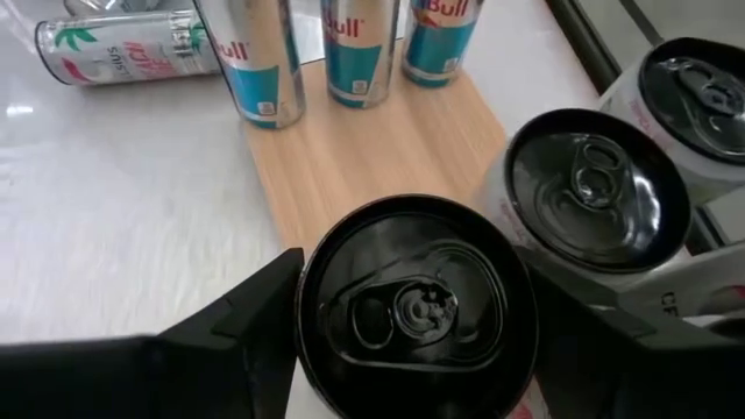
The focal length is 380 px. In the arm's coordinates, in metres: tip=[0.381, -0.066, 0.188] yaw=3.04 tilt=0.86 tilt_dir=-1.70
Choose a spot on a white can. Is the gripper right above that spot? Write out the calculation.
White can: pixel (583, 198)
Where the gripper would land: (406, 273)
Error right in the image ≈ 0.052 m
Error up in the image ≈ 0.019 m
Image right, in the arm's axes = (cos(yaw), sin(yaw)) = (cos(3.04), sin(3.04)) = (-0.995, 0.101)
Image up, in the arm's axes = (-sin(yaw), cos(yaw)) = (-0.101, -0.995)
Move = error right × image right + error up × image up = 0.052 × (-0.995, 0.101) + 0.019 × (-0.101, -0.995) = (-0.054, -0.014) m
New position = tip + move = (0.381, -0.066) + (-0.054, -0.014) = (0.327, -0.080) m
Distance to move = √((-0.054)² + (-0.014)²) = 0.056 m
Lined up (within 0.02 m)? 0.056 ≥ 0.02, so no
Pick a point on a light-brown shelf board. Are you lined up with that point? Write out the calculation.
Light-brown shelf board: pixel (417, 144)
Where the gripper would land: (406, 273)
Error right in the image ≈ 0.031 m
Error up in the image ≈ 0.153 m
Image right, in the arm's axes = (cos(yaw), sin(yaw)) = (cos(3.04), sin(3.04)) = (-0.995, 0.101)
Image up, in the arm's axes = (-sin(yaw), cos(yaw)) = (-0.101, -0.995)
Move = error right × image right + error up × image up = 0.031 × (-0.995, 0.101) + 0.153 × (-0.101, -0.995) = (-0.046, -0.149) m
New position = tip + move = (0.381, -0.066) + (-0.046, -0.149) = (0.335, -0.215) m
Distance to move = √((-0.046)² + (-0.149)²) = 0.156 m
Lined up (within 0.02 m)? 0.156 ≥ 0.02, so no
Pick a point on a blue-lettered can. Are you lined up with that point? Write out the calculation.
Blue-lettered can: pixel (440, 23)
Where the gripper would land: (406, 273)
Error right in the image ≈ 0.041 m
Error up in the image ≈ 0.203 m
Image right, in the arm's axes = (cos(yaw), sin(yaw)) = (cos(3.04), sin(3.04)) = (-0.995, 0.101)
Image up, in the arm's axes = (-sin(yaw), cos(yaw)) = (-0.101, -0.995)
Move = error right × image right + error up × image up = 0.041 × (-0.995, 0.101) + 0.203 × (-0.101, -0.995) = (-0.061, -0.198) m
New position = tip + move = (0.381, -0.066) + (-0.061, -0.198) = (0.320, -0.264) m
Distance to move = √((-0.061)² + (-0.198)²) = 0.207 m
Lined up (within 0.02 m)? 0.207 ≥ 0.02, so no
